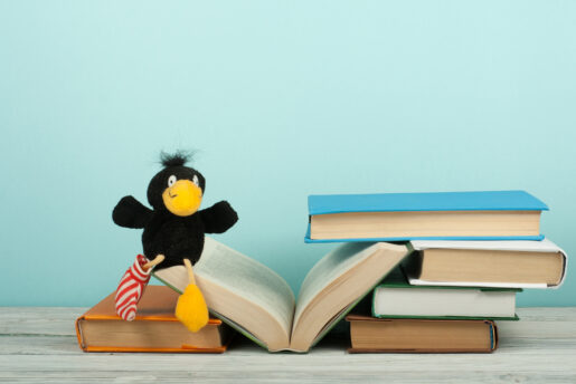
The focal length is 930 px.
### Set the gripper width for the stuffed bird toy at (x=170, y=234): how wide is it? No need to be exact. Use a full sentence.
A grasp on the stuffed bird toy at (x=170, y=234) requires a jaw opening of about 10 centimetres.

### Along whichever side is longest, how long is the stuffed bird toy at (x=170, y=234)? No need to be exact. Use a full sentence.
The object referred to as the stuffed bird toy at (x=170, y=234) is roughly 15 centimetres long.

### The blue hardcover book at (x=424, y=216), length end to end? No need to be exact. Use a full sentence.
Lengthwise, the blue hardcover book at (x=424, y=216) comes in at around 21 centimetres.

